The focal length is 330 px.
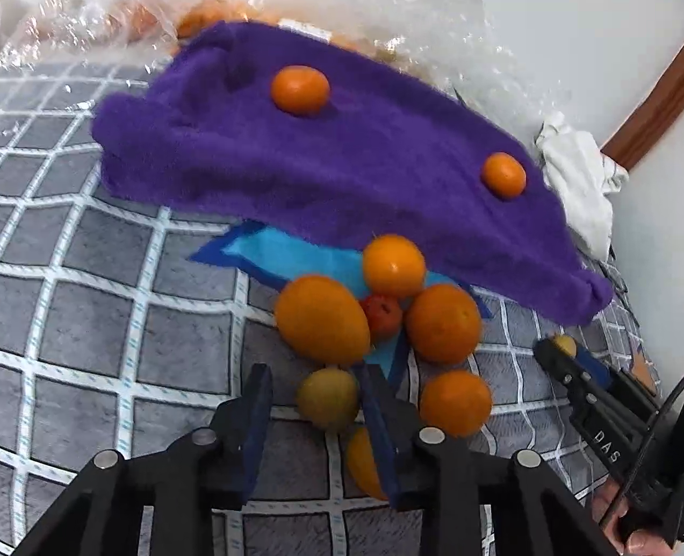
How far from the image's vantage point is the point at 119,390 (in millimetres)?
92

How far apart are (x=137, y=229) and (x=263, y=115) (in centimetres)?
11.9

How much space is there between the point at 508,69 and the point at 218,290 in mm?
462

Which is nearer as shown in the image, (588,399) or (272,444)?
(272,444)

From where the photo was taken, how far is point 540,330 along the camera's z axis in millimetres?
218

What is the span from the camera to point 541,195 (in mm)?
287

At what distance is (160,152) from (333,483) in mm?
149

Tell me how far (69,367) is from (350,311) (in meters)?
0.108

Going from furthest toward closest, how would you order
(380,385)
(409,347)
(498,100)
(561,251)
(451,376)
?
(498,100)
(561,251)
(409,347)
(451,376)
(380,385)

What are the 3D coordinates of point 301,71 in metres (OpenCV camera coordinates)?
(-0.025, -0.143, 0.196)

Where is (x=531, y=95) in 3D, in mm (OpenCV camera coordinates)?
(280, -264, 370)

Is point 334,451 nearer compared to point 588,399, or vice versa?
point 334,451

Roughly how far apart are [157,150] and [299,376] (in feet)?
0.360

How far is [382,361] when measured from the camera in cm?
14.8

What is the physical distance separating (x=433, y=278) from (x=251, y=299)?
10.7cm

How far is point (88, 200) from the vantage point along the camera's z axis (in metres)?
0.117

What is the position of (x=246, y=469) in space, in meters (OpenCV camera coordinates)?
(-0.022, 0.046, 0.067)

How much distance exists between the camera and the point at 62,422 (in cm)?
7.6

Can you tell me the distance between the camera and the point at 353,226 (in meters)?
0.159

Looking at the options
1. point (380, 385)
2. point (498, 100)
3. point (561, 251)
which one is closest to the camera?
point (380, 385)

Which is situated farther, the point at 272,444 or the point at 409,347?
the point at 409,347

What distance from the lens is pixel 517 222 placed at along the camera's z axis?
0.277 metres

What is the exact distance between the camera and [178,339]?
11.3 centimetres
